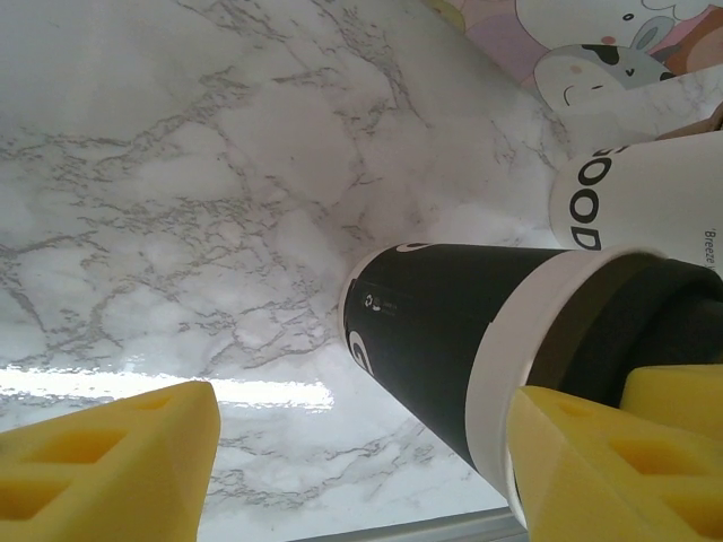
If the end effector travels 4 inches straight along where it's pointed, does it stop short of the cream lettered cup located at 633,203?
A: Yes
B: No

A: Yes

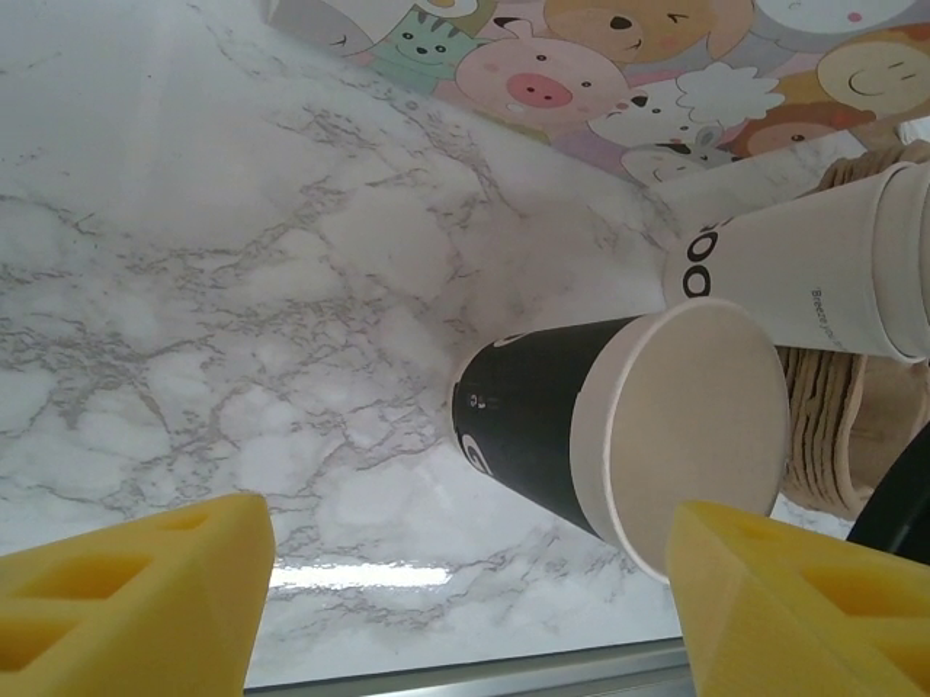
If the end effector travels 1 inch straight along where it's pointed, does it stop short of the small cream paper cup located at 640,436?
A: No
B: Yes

B: Yes

